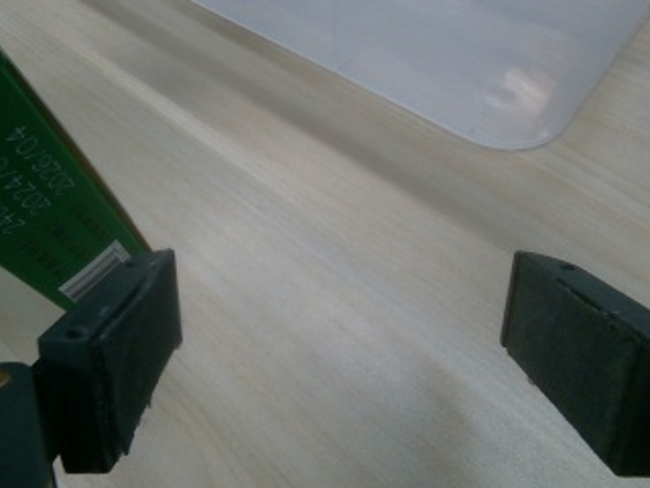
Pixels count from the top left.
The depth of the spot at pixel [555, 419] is 128 millimeters.
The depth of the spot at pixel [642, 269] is 153 millimeters.
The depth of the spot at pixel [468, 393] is 131 millimeters.
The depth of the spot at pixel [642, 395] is 68 millimeters.
